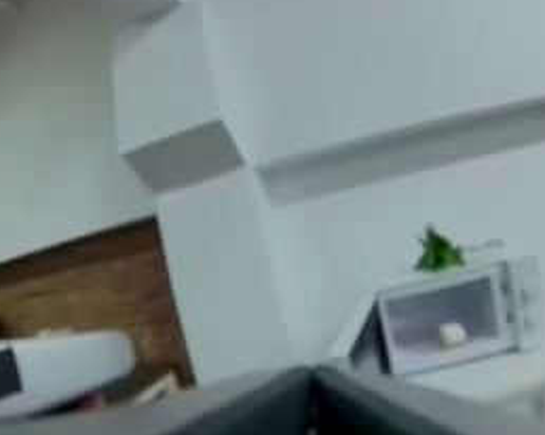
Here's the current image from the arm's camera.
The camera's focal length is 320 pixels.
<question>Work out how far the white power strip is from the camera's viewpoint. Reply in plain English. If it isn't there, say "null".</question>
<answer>null</answer>
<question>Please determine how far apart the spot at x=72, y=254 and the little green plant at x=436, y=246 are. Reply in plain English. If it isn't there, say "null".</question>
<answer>I get 1.659 metres.</answer>
